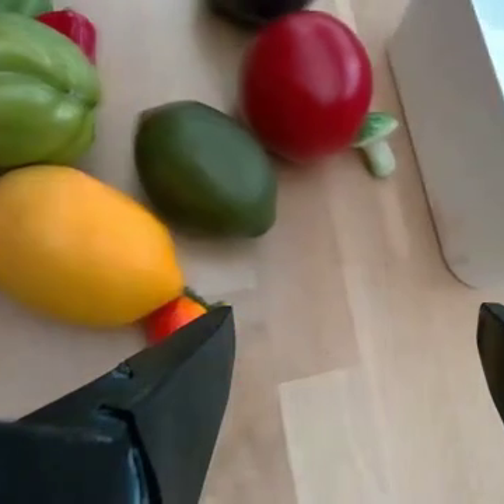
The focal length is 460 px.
In the eye-in-hand camera, the up/down gap between the gripper's aim and the small red tomato at pixel (307,67) is 6.2cm up.
The separation between the fingertips and the dark green fruit at pixel (202,160) measures 11.4cm.
Pointing the fingers straight at the lemon calls for a shift of 9.2cm to the left and 0.0cm up.
The side offset from the fingertips to the small red tomato at pixel (307,67) works out to 1.1cm to the left.
